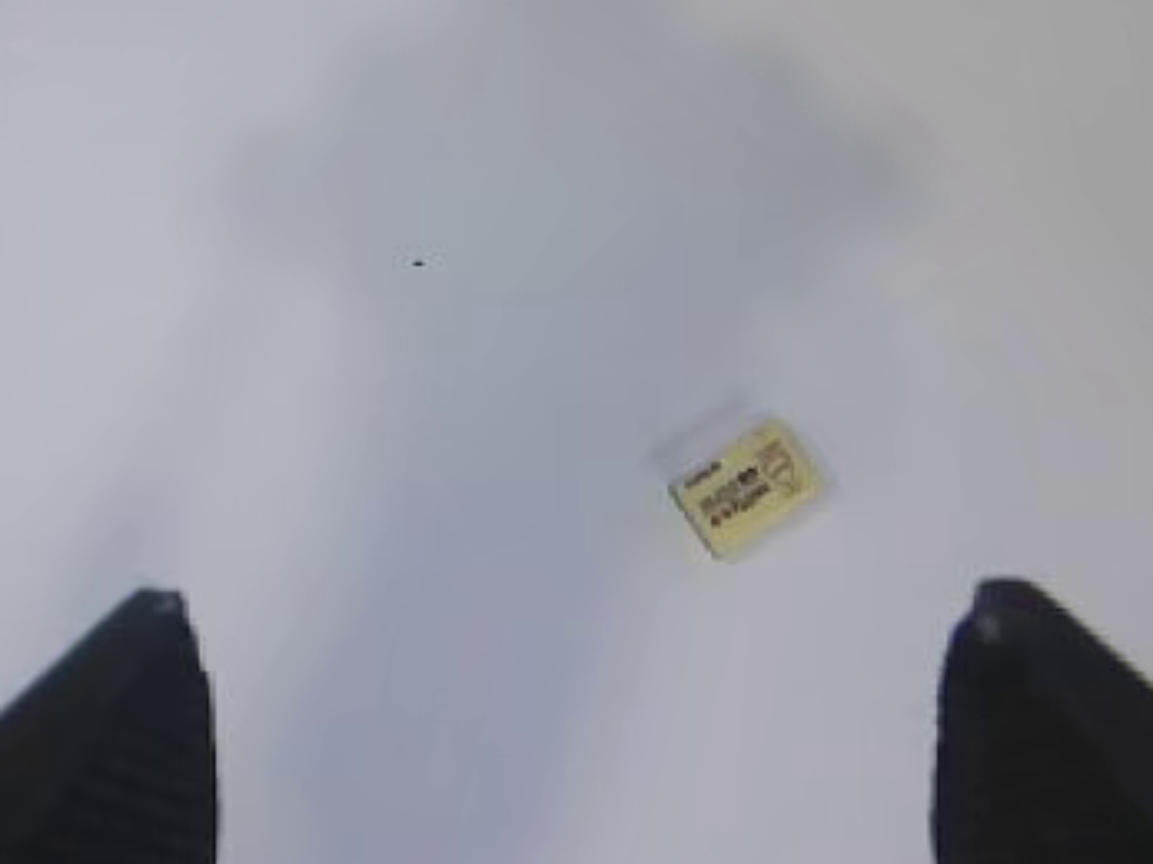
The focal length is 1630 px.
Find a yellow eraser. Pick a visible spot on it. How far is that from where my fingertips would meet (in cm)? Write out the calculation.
Where the fingertips would meet: at (568, 629), depth ≈ 12.1 cm
Yellow eraser: at (759, 483), depth ≈ 41.0 cm
Forward = object depth − fingertip depth = 41.0 − 12.1 = 28.9 cm
Right of the fingertips ≈ 4.5 cm
Down from the fingertips ≈ 2.4 cm
Straight-line distance = √(forward² + right² + down²) = √(28.9² + 4.5² + 2.4²) = 29.3 cm
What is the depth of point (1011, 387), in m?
0.430
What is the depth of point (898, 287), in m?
0.434
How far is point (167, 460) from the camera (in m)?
0.412
